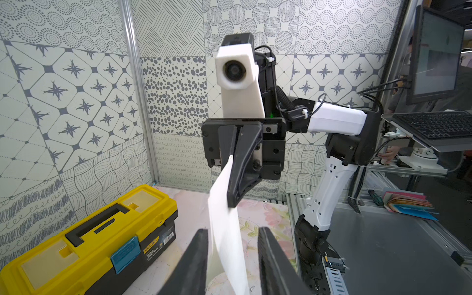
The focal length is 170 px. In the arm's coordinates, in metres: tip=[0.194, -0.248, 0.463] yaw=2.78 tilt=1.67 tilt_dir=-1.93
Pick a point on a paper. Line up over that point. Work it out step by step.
Paper: at (224, 230)
Where the gripper would land: (236, 282)
Gap right in the image ~ -0.007 m
Gap up in the image ~ 0.018 m
Image right, in the arm's axes = (cos(yaw), sin(yaw)) = (cos(2.78), sin(2.78)) = (-0.935, 0.354)
Image up, in the arm's axes = (-sin(yaw), cos(yaw)) = (-0.354, -0.935)
Move = gap right * image right + gap up * image up = -0.007 * (-0.935, 0.354) + 0.018 * (-0.354, -0.935) = (0.000, -0.019) m
New position = tip + move = (0.194, -0.248) + (0.000, -0.019) = (0.194, -0.267) m
Length of the move = sqrt(0.000**2 + (-0.019)**2) = 0.019 m
Lined up before the move (within 0.02 m)? 0.019 < 0.02, so yes
